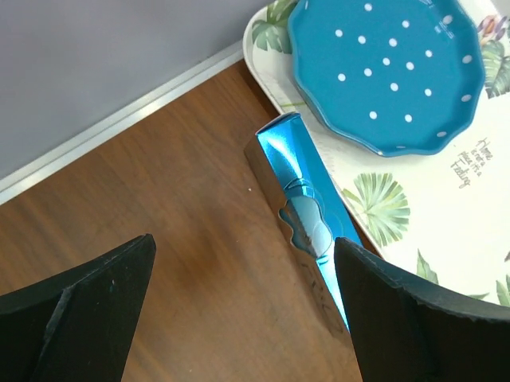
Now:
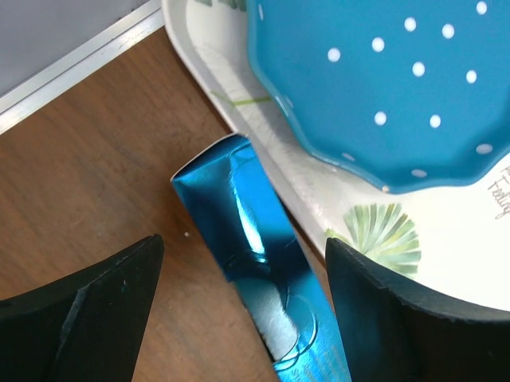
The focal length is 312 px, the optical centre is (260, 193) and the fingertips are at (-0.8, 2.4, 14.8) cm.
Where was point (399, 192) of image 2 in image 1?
[389, 156]
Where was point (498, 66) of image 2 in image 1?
[444, 86]
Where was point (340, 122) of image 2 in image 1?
[349, 116]
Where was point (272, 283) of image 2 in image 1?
[314, 201]
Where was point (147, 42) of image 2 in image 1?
[228, 69]
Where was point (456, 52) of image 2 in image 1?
[416, 77]
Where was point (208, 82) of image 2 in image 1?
[268, 90]
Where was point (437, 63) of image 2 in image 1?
[405, 83]
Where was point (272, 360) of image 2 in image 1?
[315, 257]
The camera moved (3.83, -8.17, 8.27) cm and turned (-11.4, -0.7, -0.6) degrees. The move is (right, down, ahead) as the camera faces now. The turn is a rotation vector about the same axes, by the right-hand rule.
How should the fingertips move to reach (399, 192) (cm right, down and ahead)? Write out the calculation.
In image 1: (389, 156)
Lens distortion: small
Corrected for the turn = (389, 156) rotated by (11.4, 0.7, 0.6) degrees = (400, 92)
Shift in y = 92 − 192 = -100 px
Pixels from centre = 92 − 193 = -101 px
Depth = (focal length × move down − pixels from centre × move ahead) ÷ shift = (312 × (-8.17) − (-101) × 8.27) ÷ (-100) = (-2549.04 − (-835.27)) ÷ (-100) = -1713.77 ÷ (-100) = 17.1 cm
Right of the camera = (x − centre x) × depth ÷ focal length = (399 − 260) × 17.1 ÷ 312 = 7.6 cm
Down from the camera = (y − centre y) × depth ÷ focal length = (192 − 193) × 17.1 ÷ 312 = -0.1 cm
From the fingertips = (right, down, depth) − fingertips = (7.6, -0.1, 17.1) − (-0.8, 2.4, 14.8) = (8.4, -2.5, 2.3) cm
Between the fingers? no
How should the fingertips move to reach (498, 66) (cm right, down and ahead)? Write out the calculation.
In image 1: (444, 86)
Lens distortion: small
Corrected for the turn = (444, 86) rotated by (11.4, 0.7, 0.6) degrees = (469, 12)
Shift in y = 12 − 66 = -54 px
Pixels from centre = 12 − 193 = -181 px
Depth = (focal length × move down − pixels from centre × move ahead) ÷ shift = (312 × (-8.17) − (-181) × 8.27) ÷ (-54) = (-2549.04 − (-1496.87)) ÷ (-54) = -1052.17 ÷ (-54) = 19.5 cm
Right of the camera ≈ 15.2 cm
Down from the camera ≈ -8.0 cm
From the fingertips = (right, down, depth) − fingertips = (15.2, -8.0, 19.5) − (-0.8, 2.4, 14.8) = (16.0, -10.4, 4.7) cm
Between the fingers? no
